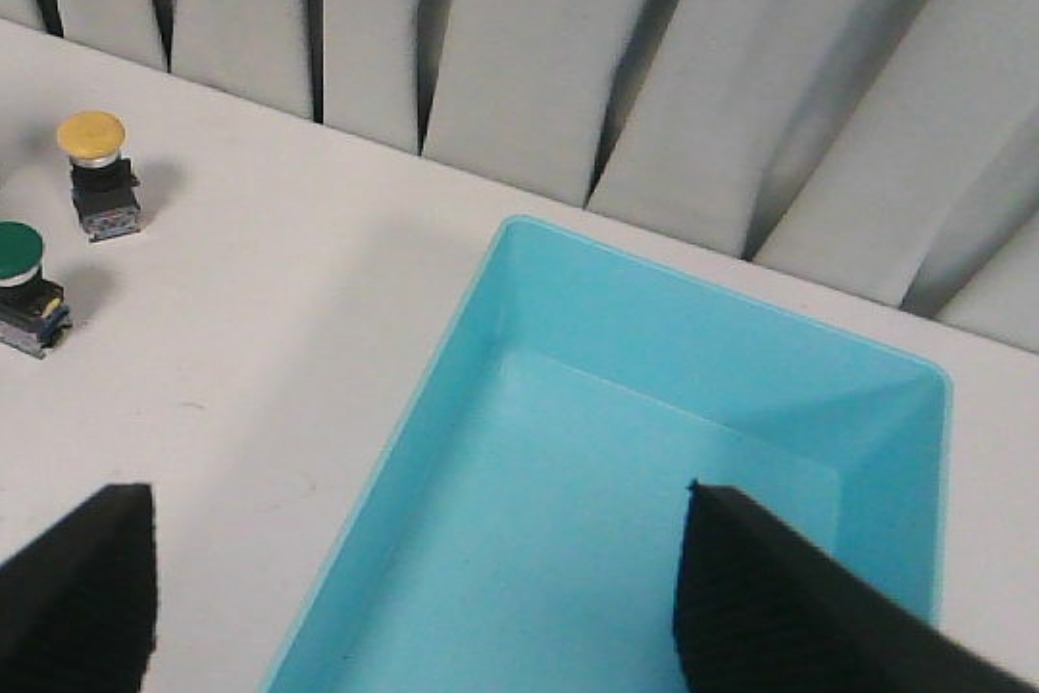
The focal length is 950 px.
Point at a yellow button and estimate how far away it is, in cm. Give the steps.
Location: (91, 135)
Edge pixels: (56, 135), (124, 135)
Size in pixels = 124 - 56 = 68 px
Actual size ~ 3.8 cm
Depth = focal length * actual size / size in pixels = 950 * 3.8 / 68 = 53.1 cm
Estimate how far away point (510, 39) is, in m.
0.576
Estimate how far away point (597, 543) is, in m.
0.508
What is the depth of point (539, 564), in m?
0.496
